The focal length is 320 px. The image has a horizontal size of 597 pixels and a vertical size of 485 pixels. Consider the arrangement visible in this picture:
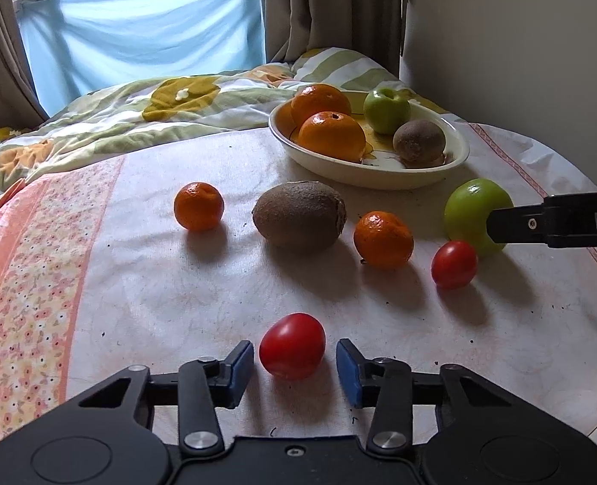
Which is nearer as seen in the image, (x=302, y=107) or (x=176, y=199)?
(x=176, y=199)

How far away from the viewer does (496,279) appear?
200mm

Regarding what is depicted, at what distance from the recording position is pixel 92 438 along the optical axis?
0.163 feet

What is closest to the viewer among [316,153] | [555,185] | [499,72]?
[316,153]

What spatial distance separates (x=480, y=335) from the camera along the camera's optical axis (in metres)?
0.169

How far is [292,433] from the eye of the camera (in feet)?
0.432

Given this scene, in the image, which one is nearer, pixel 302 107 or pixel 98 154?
pixel 302 107

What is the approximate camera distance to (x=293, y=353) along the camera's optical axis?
13.2 cm

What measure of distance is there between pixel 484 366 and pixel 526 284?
8.9 centimetres

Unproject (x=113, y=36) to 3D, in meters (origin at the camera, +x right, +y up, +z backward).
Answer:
(-0.848, 0.996, -1.077)

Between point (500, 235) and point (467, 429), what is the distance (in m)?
0.127

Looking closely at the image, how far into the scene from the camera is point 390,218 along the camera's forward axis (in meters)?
0.196

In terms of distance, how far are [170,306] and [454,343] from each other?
175mm

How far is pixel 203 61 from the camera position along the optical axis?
51.40 inches

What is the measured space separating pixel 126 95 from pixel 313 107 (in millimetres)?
997

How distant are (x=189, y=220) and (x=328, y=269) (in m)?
0.103

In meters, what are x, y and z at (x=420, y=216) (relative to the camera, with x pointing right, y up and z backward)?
(0.099, 0.023, -0.248)

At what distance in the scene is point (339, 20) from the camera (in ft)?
3.546

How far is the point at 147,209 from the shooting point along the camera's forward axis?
0.843 feet

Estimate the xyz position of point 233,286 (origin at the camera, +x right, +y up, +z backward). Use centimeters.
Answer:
(-4.1, -2.7, -19.7)

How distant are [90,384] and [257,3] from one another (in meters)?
1.557

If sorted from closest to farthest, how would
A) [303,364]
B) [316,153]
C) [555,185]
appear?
[303,364]
[316,153]
[555,185]

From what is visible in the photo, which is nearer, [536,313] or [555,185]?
[536,313]
